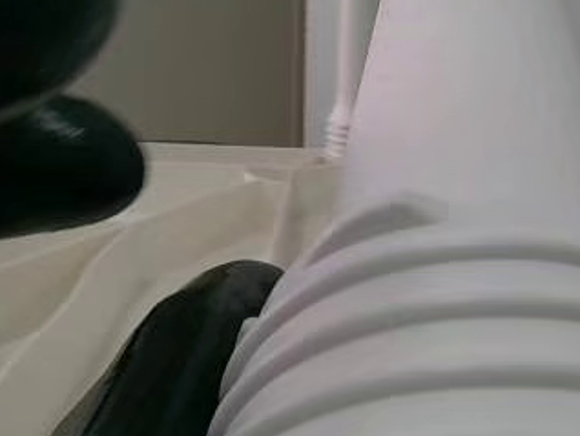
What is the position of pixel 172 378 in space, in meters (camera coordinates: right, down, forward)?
(-0.010, 0.014, 0.069)

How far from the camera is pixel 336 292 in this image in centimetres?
6.2

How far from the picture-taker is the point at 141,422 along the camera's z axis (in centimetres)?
6.5

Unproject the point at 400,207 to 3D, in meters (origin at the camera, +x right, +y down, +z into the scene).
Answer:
(0.010, -0.001, 0.063)

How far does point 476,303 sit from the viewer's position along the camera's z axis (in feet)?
0.188

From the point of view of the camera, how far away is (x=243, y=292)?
0.080 meters

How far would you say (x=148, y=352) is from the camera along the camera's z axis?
72 millimetres

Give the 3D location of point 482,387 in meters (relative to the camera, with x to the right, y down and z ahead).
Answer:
(0.015, 0.013, 0.056)

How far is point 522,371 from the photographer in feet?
0.182

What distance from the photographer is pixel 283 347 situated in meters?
0.061

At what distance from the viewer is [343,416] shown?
0.059 m

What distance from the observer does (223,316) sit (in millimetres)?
76
